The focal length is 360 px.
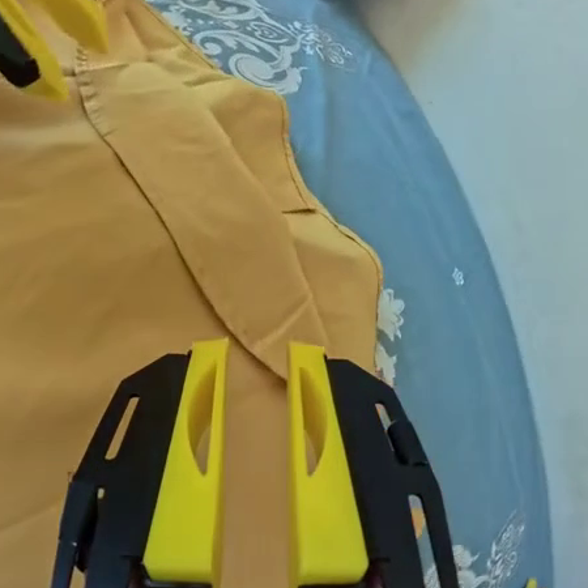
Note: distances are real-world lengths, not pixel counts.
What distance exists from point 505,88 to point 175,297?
59.4cm

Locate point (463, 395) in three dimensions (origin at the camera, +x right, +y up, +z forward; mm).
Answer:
(200, -111, 393)

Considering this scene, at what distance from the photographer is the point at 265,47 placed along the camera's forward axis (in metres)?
0.413

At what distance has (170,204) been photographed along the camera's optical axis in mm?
240

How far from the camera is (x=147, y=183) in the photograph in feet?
0.787

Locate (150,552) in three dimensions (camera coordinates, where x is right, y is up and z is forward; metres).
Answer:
(-0.026, -0.046, 0.052)

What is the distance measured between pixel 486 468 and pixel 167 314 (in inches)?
16.31

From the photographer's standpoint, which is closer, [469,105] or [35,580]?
[35,580]

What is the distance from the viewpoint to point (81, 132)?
0.753 ft

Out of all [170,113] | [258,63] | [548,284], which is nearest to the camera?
[170,113]

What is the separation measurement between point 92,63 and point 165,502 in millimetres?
336

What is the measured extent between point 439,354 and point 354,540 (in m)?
0.362

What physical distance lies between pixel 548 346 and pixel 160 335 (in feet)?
1.872

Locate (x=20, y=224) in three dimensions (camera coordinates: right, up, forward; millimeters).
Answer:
(-167, 50, 187)

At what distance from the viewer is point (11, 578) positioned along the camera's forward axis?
0.112 metres

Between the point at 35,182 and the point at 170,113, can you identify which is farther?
the point at 170,113

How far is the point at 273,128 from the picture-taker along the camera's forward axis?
1.066 feet

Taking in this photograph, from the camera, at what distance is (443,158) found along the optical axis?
56.2 cm

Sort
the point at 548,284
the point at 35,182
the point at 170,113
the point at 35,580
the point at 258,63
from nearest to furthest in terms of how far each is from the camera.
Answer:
the point at 35,580
the point at 35,182
the point at 170,113
the point at 258,63
the point at 548,284

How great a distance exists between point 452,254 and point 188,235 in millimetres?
366

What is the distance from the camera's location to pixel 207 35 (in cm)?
36.2

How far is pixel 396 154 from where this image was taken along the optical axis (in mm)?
476

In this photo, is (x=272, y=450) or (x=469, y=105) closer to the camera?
(x=272, y=450)
